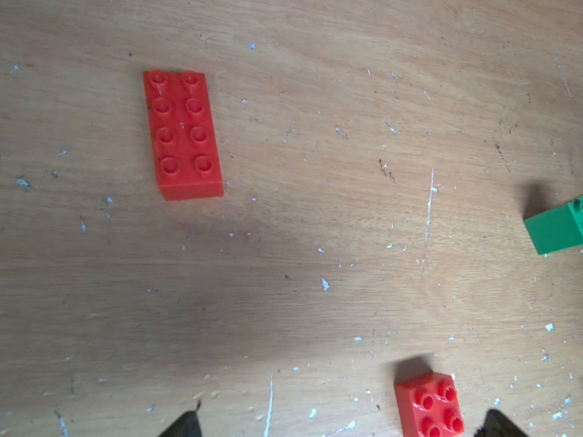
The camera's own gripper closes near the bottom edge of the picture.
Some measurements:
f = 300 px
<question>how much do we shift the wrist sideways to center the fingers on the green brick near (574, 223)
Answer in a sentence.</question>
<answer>Centering the tool tip on the green brick near (574, 223) calls for a sideways translation of 181 mm to the right.</answer>
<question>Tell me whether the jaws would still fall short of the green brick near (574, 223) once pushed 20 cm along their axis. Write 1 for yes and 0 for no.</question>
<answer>0</answer>
